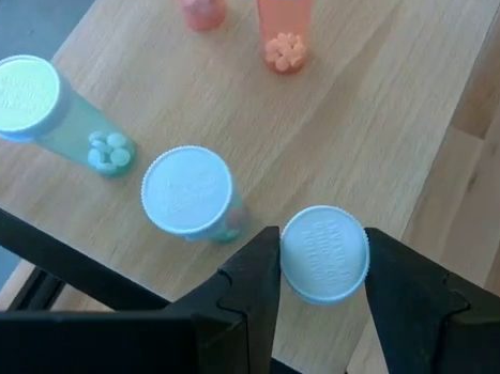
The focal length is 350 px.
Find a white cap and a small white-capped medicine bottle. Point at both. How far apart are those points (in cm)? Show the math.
White cap: at (326, 244), depth ~ 9.5 cm
Small white-capped medicine bottle: at (30, 107), depth ~ 10.3 cm
Offset across the image ~ 9.6 cm
Depth offset = 10.3 - 9.5 = 0.8 cm
Straight-line distance = sqrt(offset across the image**2 + depth offset**2) = sqrt(9.6**2 + 0.8**2) = 9.6 cm
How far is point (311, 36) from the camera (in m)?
0.180
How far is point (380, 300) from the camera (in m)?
0.088
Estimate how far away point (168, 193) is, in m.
0.107
